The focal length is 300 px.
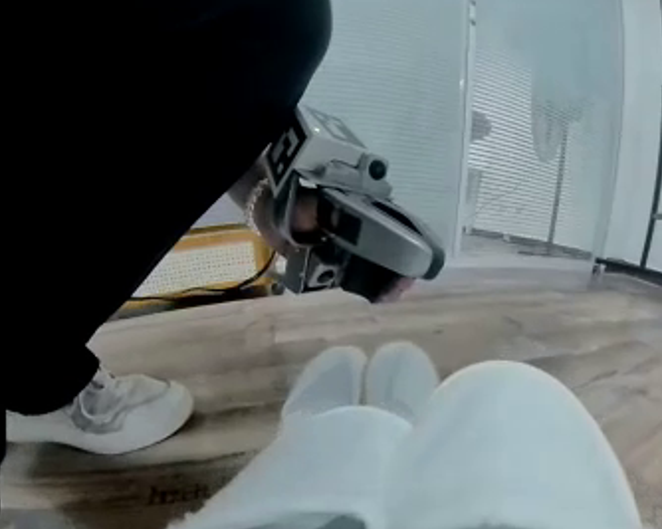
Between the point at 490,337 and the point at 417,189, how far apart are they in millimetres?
816

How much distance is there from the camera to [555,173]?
1262mm

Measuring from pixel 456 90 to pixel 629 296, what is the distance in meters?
1.093

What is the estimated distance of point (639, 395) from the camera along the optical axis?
28.2 cm

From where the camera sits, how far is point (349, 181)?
266 millimetres

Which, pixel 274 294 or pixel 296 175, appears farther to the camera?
pixel 274 294

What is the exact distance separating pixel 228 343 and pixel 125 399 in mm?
264

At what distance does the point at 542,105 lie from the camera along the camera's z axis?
3.894 feet

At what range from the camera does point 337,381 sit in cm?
33.8

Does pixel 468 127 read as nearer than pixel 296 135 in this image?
No

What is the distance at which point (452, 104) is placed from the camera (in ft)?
3.772

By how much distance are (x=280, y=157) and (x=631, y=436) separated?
1.627 feet

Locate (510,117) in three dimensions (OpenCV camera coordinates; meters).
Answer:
(0.740, -0.694, 1.186)

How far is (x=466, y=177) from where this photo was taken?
1.215 metres

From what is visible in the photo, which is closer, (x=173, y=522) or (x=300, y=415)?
(x=173, y=522)

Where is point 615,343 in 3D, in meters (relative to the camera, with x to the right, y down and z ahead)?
(0.619, 0.131, 0.463)

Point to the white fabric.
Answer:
[510, 434]

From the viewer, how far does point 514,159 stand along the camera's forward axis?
1226mm
